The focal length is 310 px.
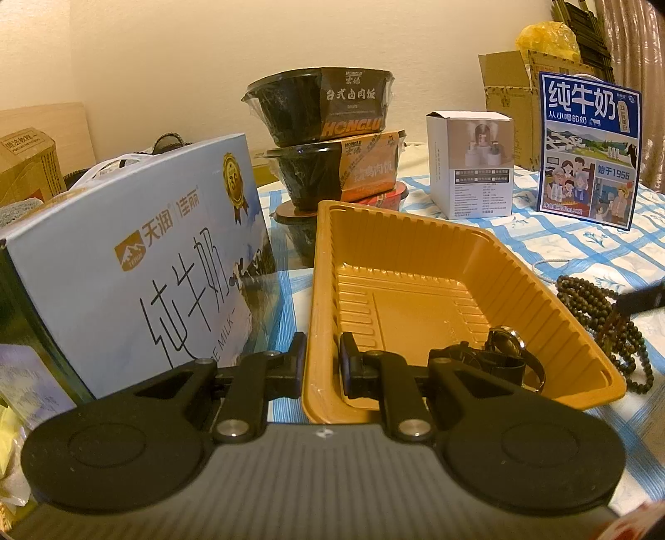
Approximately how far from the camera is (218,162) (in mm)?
218

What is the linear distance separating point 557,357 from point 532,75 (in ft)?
3.080

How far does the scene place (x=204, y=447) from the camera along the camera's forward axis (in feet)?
0.171

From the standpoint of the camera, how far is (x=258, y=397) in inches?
2.85

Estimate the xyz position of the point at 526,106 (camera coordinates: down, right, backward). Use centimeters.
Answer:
(-50.9, 65.7, -74.5)

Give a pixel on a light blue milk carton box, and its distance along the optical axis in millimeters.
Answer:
[137, 266], 113 millimeters

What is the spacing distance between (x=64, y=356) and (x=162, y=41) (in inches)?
54.03

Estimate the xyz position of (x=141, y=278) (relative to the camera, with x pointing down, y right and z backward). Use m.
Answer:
(0.006, -0.076, -0.114)

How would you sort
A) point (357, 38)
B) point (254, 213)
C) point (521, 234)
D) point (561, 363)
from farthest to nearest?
point (357, 38), point (521, 234), point (254, 213), point (561, 363)

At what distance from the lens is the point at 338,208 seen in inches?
13.21

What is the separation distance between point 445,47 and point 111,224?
1.493m

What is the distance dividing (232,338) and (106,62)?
142.4cm

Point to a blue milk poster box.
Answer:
(590,150)

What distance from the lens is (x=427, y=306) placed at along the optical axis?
30.4 cm

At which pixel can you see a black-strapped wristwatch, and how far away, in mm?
(495, 357), 180 mm

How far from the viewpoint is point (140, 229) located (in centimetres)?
11.7

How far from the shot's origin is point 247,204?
0.931 feet

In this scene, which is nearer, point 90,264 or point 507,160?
point 90,264

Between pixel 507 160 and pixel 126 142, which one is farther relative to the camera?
pixel 126 142

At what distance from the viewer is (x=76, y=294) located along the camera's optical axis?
0.249 feet

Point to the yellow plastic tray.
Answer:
(416, 258)

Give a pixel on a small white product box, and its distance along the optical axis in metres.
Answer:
[470,164], 0.482 metres
